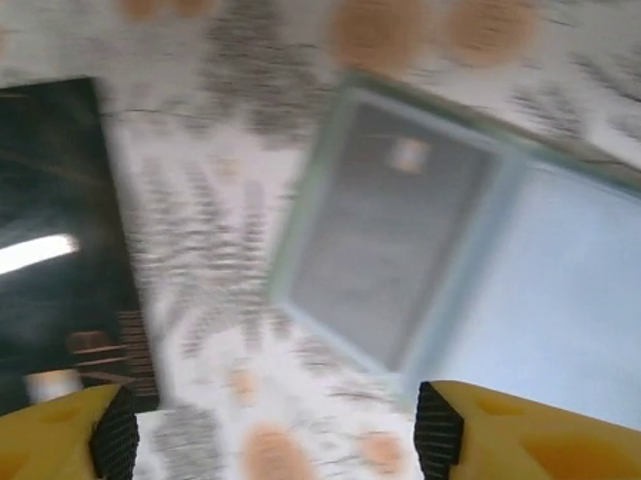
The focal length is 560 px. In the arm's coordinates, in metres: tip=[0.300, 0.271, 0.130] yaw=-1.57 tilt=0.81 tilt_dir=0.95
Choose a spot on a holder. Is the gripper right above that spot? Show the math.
Holder: at (480, 254)
Going straight down, the gripper lands at: (494, 304)
Error right in the picture: about -0.004 m
Error up in the picture: about 0.015 m
Picture right, in the arm's axes = (cos(yaw), sin(yaw)) = (cos(-1.57), sin(-1.57)) = (0.001, -1.000)
Picture up, in the arm's axes = (-sin(yaw), cos(yaw)) = (1.000, 0.001)
Move = error right * picture right + error up * picture up = -0.004 * (0.001, -1.000) + 0.015 * (1.000, 0.001) = (0.015, 0.004) m
New position = tip + move = (0.300, 0.271) + (0.015, 0.004) = (0.315, 0.275) m
Distance to move = sqrt(0.015^2 + 0.004^2) = 0.016 m
Lined up (within 0.02 m)? 0.016 < 0.02, so yes
